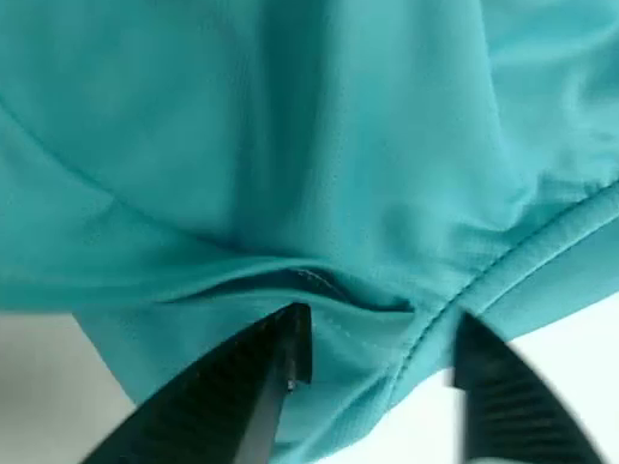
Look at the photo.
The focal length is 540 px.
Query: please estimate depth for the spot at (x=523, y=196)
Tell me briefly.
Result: The spot at (x=523, y=196) is at a depth of 13.2 cm.
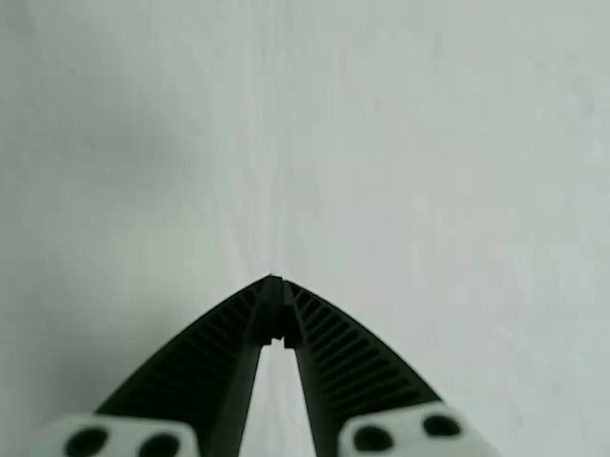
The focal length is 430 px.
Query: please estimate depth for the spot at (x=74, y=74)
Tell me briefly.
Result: The spot at (x=74, y=74) is at a depth of 17.6 cm.
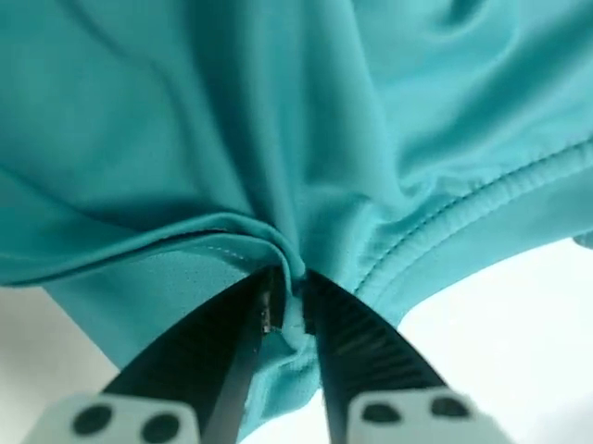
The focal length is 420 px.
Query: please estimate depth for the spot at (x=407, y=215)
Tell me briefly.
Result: The spot at (x=407, y=215) is at a depth of 13.3 cm.
